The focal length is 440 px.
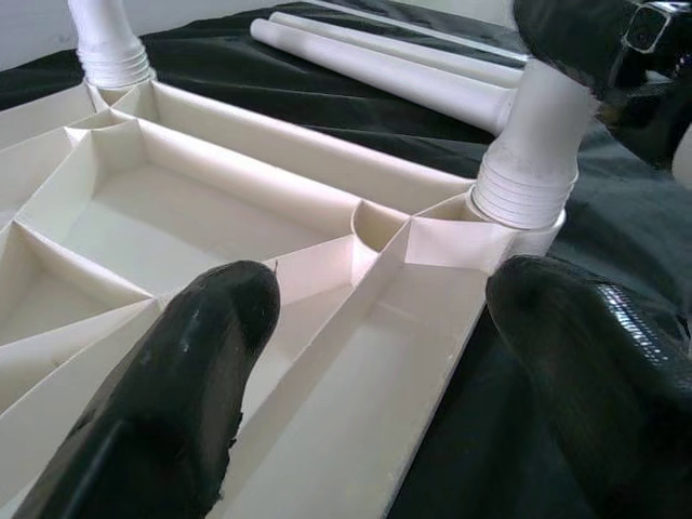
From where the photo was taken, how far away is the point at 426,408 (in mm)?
210

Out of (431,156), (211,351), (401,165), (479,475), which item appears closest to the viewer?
(211,351)

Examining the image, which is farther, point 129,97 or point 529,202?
point 129,97

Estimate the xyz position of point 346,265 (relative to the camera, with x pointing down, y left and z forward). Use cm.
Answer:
(0.3, 0.1, 26.0)

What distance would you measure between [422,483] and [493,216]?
0.471ft

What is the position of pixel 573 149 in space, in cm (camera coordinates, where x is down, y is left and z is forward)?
(-5.6, -11.5, 22.3)

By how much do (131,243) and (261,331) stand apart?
0.229m

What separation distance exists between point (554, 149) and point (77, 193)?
301 millimetres

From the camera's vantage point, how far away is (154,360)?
0.202 feet

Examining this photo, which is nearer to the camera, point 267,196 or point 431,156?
point 267,196

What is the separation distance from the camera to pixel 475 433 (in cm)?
22.5

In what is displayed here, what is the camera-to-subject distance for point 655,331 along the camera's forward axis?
65mm

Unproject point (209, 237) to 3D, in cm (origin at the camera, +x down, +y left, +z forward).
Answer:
(-1.5, 9.1, 28.8)

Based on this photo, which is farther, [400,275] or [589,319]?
[400,275]

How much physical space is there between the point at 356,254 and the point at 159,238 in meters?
0.131

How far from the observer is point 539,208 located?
237mm

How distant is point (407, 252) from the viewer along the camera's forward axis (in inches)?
10.61

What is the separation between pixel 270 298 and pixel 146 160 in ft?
0.993

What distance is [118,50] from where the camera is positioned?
341mm

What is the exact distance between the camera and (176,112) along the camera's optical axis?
36.9 cm

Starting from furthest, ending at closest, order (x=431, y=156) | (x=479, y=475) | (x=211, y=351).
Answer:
(x=431, y=156)
(x=479, y=475)
(x=211, y=351)

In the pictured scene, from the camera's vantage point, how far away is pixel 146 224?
0.295 metres
